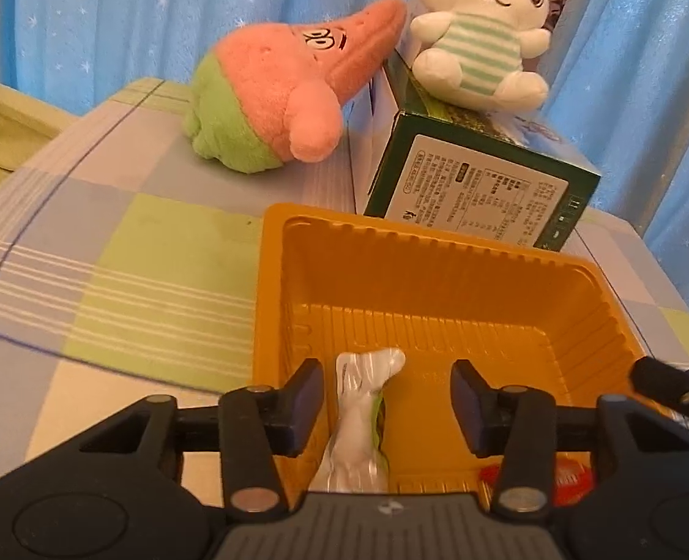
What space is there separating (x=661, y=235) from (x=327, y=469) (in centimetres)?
82.3

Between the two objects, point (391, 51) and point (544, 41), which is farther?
point (391, 51)

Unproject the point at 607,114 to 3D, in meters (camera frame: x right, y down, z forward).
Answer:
(0.435, -0.275, 0.635)

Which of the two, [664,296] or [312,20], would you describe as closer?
[664,296]

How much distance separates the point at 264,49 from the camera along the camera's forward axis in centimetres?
37.7

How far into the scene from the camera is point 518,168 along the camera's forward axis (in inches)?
14.15

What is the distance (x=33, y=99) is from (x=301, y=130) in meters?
0.782

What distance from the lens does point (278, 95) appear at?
371 mm

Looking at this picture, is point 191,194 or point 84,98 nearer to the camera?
point 191,194

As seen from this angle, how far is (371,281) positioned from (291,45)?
240 mm

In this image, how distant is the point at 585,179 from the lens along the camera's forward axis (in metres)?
0.367

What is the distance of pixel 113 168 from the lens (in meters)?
0.379

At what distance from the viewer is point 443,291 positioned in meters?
0.331

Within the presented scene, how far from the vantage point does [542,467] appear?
66 millimetres

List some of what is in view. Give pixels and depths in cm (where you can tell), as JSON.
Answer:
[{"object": "orange plastic tray", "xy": [437, 262], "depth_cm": 31.5}, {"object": "white bunny plush", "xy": [475, 24], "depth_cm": 31.6}, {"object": "pink-and-green star plush", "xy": [278, 97], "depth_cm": 37.1}, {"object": "green printed box", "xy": [480, 183], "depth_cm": 36.7}, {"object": "silver-and-green snack packet", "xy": [361, 421], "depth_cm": 24.0}, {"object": "red candy", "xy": [570, 476]}]

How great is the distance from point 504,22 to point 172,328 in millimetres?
341

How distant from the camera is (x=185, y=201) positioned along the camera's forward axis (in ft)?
1.229

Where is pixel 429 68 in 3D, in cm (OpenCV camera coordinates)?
(6.2, -16.0, 31.7)
